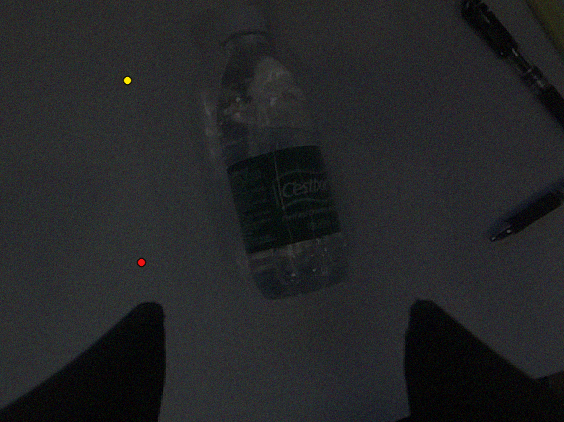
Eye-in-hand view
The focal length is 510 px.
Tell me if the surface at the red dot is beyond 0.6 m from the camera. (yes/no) No
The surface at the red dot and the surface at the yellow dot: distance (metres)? Approx. 0.121 m
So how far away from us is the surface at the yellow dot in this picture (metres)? Approx. 0.337 m
